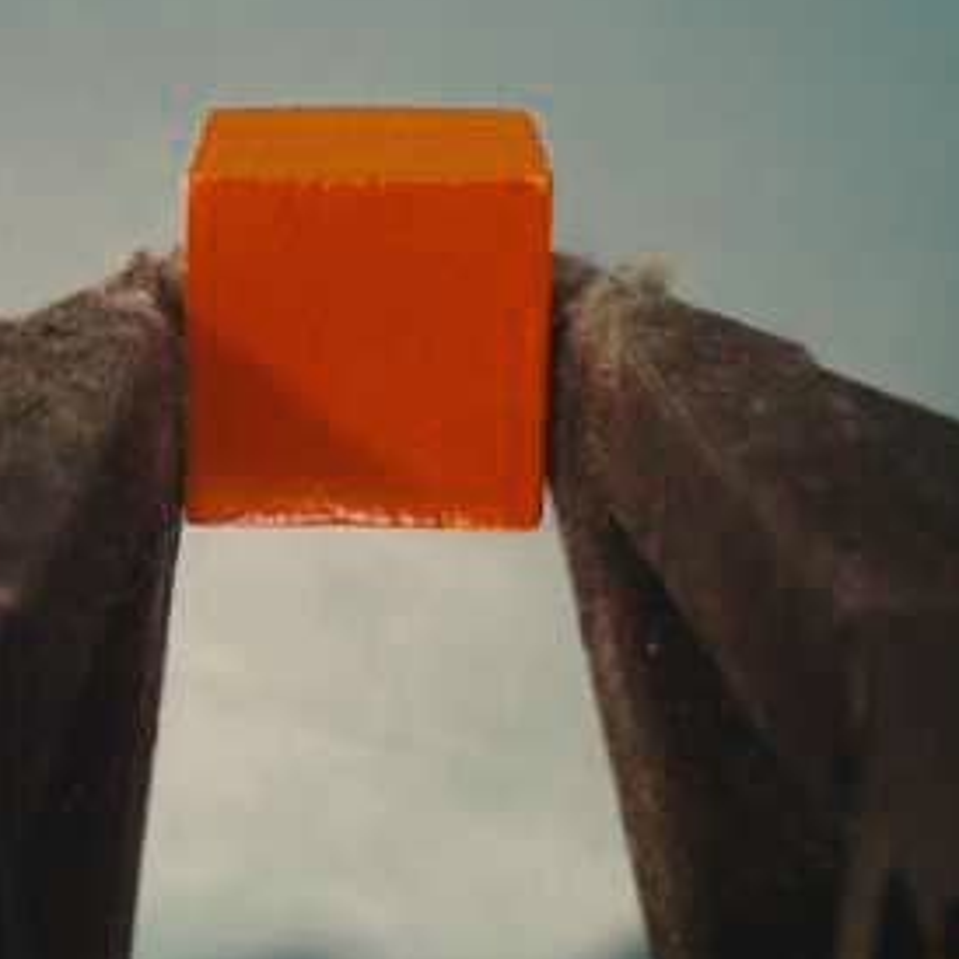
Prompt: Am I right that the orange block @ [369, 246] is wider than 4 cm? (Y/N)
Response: N

